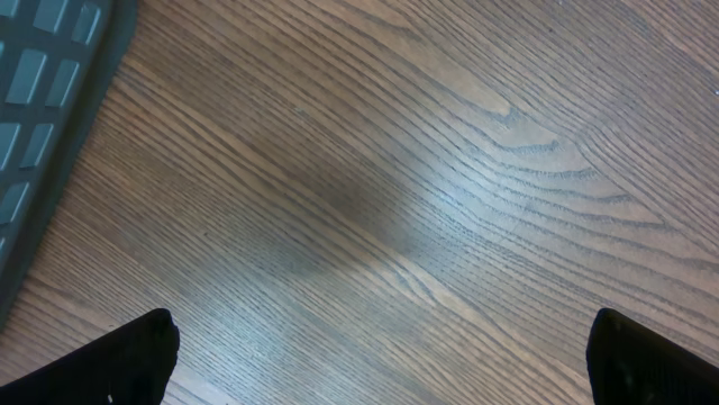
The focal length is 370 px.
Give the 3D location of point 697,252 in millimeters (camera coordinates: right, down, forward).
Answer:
(229, 34, 246)

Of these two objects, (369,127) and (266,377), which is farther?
(266,377)

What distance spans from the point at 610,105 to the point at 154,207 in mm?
313

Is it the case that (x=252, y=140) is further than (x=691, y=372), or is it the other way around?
(x=252, y=140)

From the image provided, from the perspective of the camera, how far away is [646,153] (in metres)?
0.24

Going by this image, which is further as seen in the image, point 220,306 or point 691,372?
point 220,306

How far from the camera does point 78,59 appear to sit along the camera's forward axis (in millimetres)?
194

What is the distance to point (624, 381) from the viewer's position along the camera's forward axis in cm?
7.9

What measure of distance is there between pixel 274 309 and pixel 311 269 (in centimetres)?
4.1

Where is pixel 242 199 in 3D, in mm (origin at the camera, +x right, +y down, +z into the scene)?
(-81, -3, 249)

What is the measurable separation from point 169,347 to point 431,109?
0.20m

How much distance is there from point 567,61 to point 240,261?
254 mm

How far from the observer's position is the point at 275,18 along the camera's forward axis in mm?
232

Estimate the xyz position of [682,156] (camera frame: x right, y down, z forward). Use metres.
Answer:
(0.212, -0.031, 0.238)

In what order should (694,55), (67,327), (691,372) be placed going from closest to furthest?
(691,372)
(694,55)
(67,327)

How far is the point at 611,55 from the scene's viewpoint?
23.1 cm

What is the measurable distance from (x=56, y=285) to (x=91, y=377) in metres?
0.26

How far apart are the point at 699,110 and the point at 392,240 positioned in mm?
216

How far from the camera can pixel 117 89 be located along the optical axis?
241mm

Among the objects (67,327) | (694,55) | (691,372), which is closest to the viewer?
(691,372)

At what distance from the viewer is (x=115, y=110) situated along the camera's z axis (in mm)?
243

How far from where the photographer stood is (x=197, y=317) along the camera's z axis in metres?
0.26

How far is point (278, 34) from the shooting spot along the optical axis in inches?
9.20
